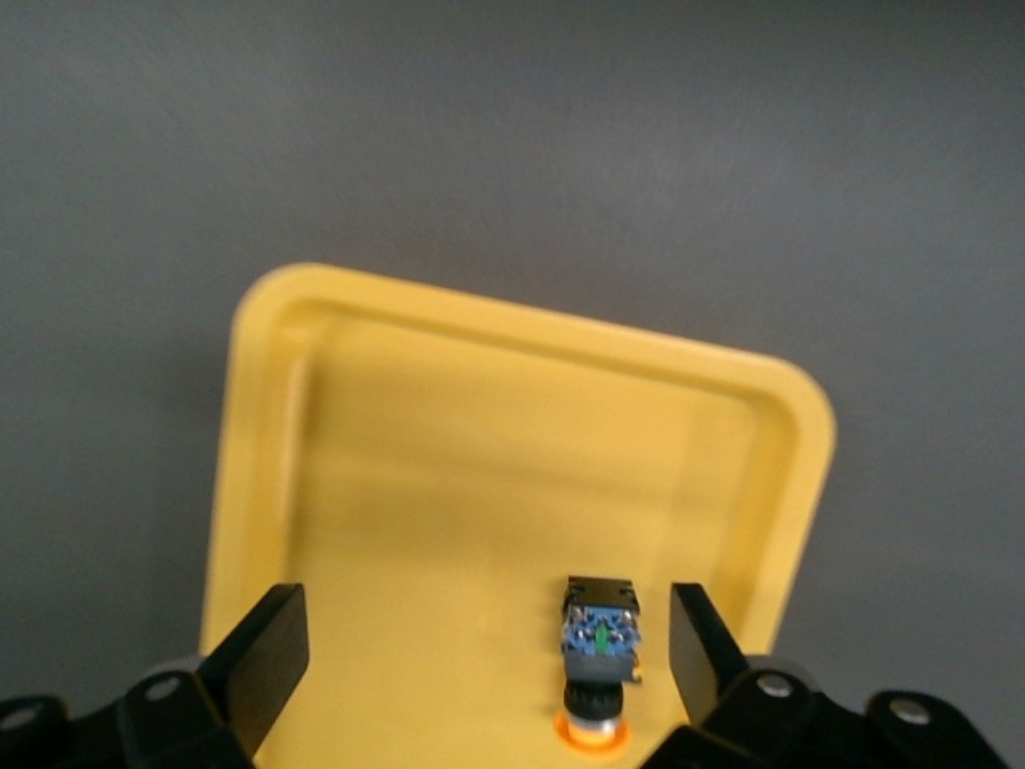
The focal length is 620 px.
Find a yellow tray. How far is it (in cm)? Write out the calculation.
Position in the image: (439, 452)
Edges: (216, 501), (782, 611)
Span in pixels = sqrt((782 - 216)^2 + (611 - 501)^2) = 577 px
Actual span ≈ 26.7 cm
Depth = focal length * actual span / span in pixels = 620 * 26.7 / 577 = 28.7 cm
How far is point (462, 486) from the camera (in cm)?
30.8
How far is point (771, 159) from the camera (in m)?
0.271
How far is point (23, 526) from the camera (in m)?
0.334
